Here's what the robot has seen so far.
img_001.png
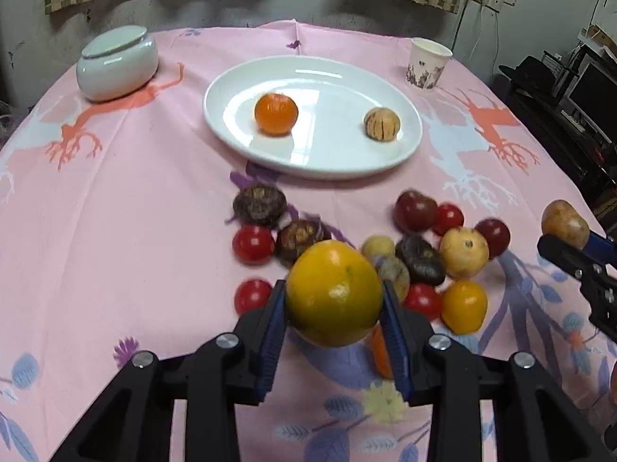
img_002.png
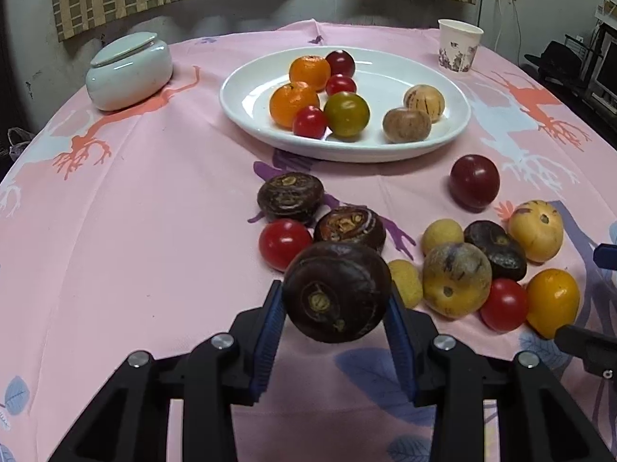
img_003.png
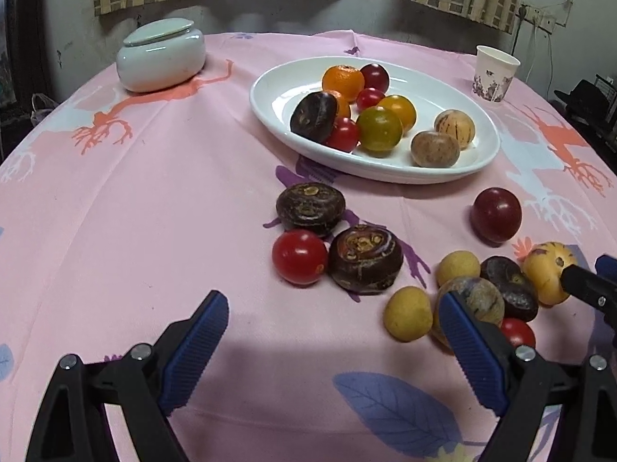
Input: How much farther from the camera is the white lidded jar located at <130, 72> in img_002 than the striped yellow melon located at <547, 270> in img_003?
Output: 123 mm
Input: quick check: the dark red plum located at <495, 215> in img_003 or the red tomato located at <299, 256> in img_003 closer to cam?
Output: the red tomato
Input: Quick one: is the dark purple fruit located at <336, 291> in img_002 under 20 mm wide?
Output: no
